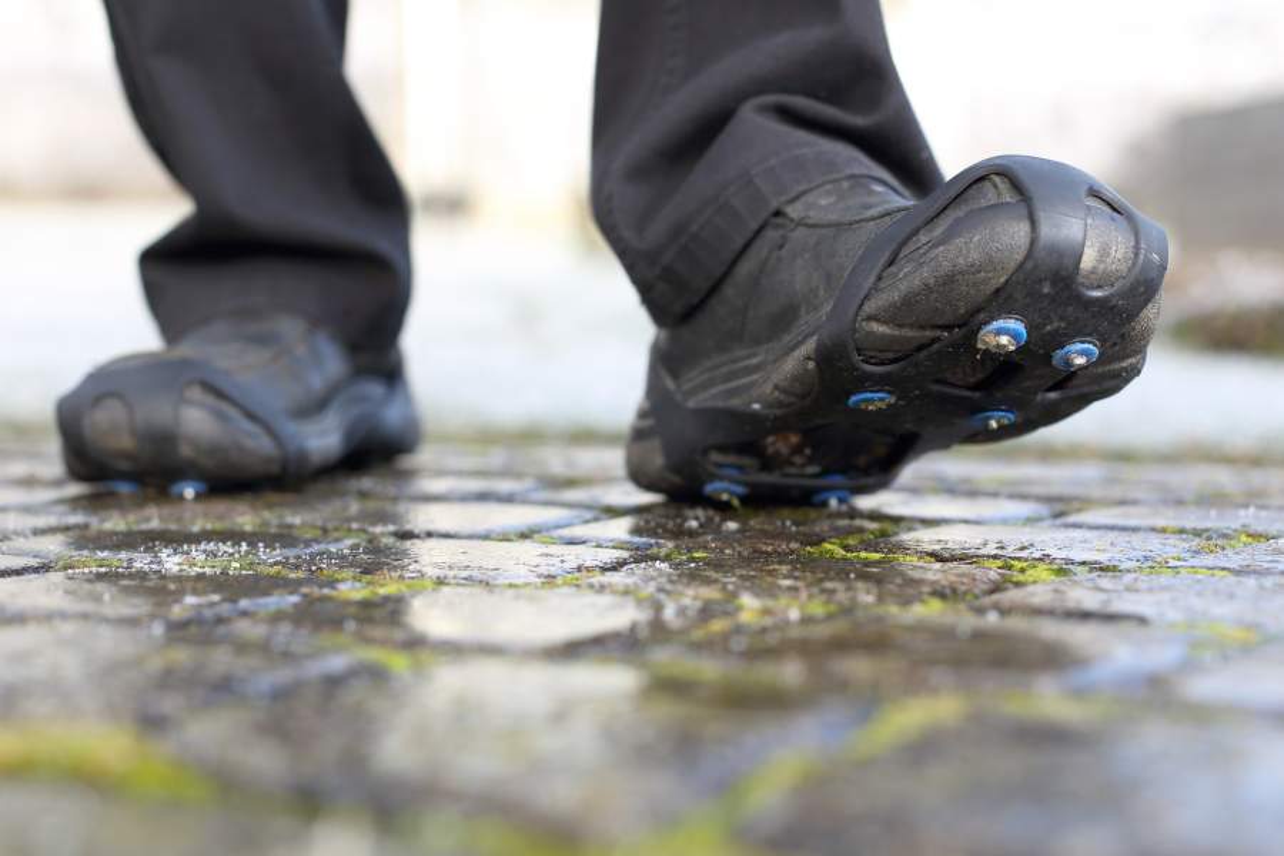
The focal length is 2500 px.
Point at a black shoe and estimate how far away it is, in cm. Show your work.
Pixel: (898, 333)
Opposite edges: (632, 435), (1163, 234)
Span in the image = √((1163 − 632)² + (435 − 234)²) = 568 px
True span ≈ 22.9 cm
Distance from the camera = focal length × true span / span in the image = 2500 × 22.9 / 568 = 100.8 cm
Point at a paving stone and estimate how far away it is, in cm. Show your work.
Pixel: (1050, 544)
Opposite edges: (890, 541), (1196, 549)
Span in the image = √((1196 − 890)² + (549 − 541)²) = 306 px
True span ≈ 12.6 cm
Distance from the camera = focal length × true span / span in the image = 2500 × 12.6 / 306 = 102.9 cm
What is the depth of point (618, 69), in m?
1.156
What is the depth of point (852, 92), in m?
1.117
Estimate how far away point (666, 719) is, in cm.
72.0
